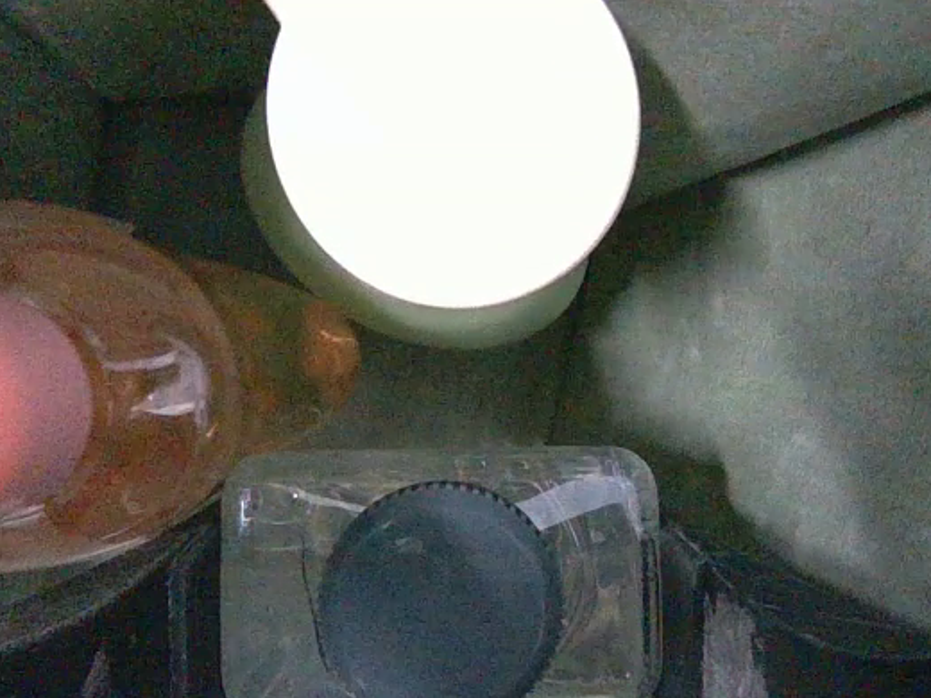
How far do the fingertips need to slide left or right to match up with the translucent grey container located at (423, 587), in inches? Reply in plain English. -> Measured sideways from the fingers, the position of the translucent grey container is 0.2 inches left.
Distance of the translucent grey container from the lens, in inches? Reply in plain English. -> Relative to the camera, the translucent grey container sits at a depth of 3.6 inches.
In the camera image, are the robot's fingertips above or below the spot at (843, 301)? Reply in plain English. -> The robot's fingertips appear below the spot at (843, 301) in the camera image.
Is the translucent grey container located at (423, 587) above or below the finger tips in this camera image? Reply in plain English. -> The translucent grey container located at (423, 587) appears below the finger tips in the camera image.
